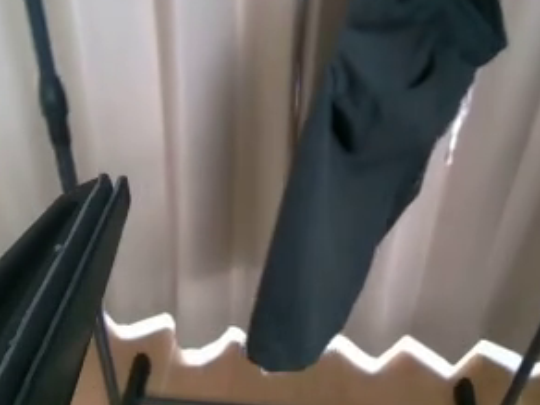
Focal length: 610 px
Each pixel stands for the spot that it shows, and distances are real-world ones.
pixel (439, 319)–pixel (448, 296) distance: 0.3 feet
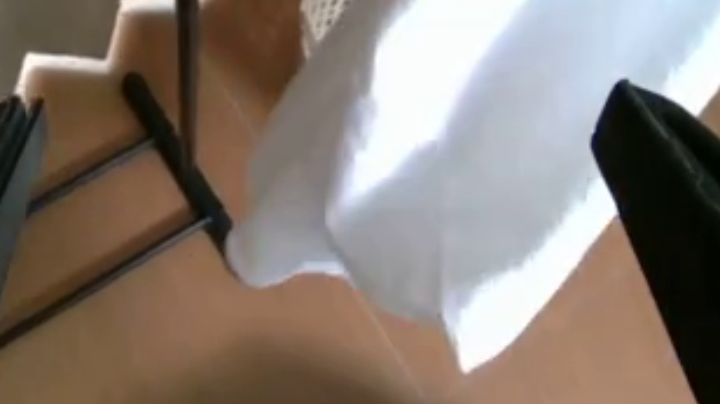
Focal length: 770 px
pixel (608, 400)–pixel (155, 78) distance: 3.0 feet
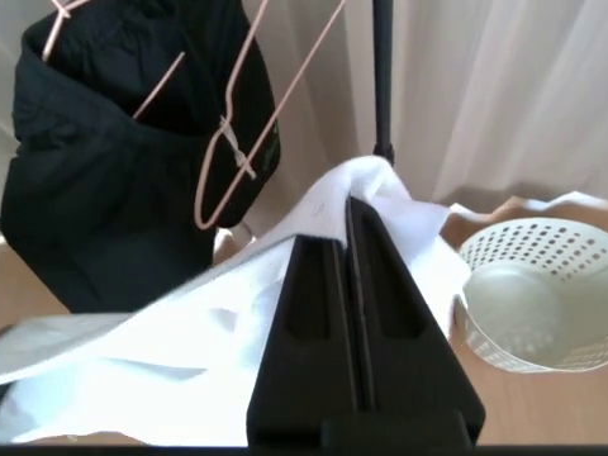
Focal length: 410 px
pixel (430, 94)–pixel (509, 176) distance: 1.5 feet
